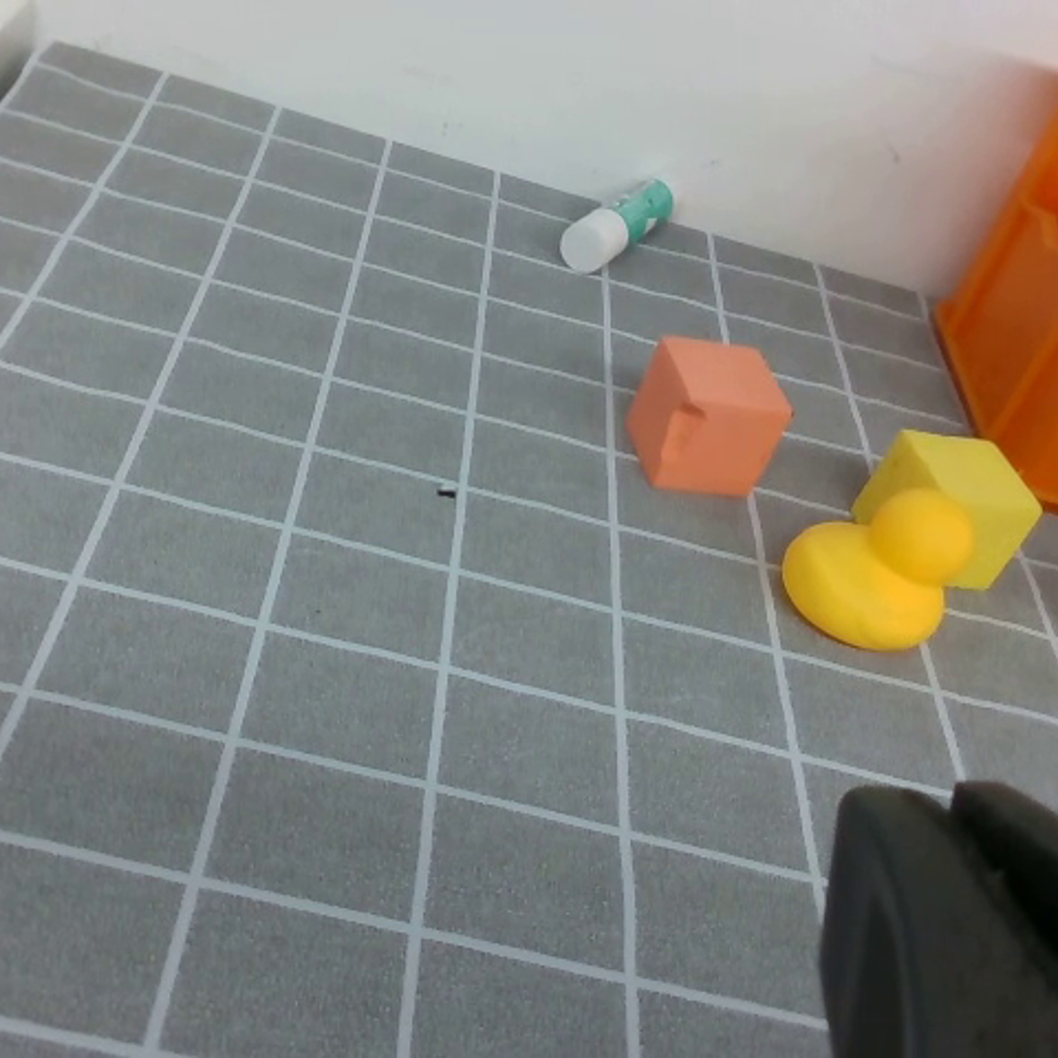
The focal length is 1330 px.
Q: Shifting the orange cube near (713, 413) which way, left or right in the camera view, would widen the horizontal gap between it and the yellow cube near (966, 468)?
A: left
B: right
A: A
Q: Sweeping across the picture rightward, which of the orange cube near (713, 413) or the yellow cube near (966, 468) gets touched last?
A: the yellow cube
B: the orange cube
A: A
Q: Turn the image a quarter turn counterclockwise. Which of the orange cube near (713, 413) or the yellow duck would then be further left?
A: the orange cube
B: the yellow duck
A: A
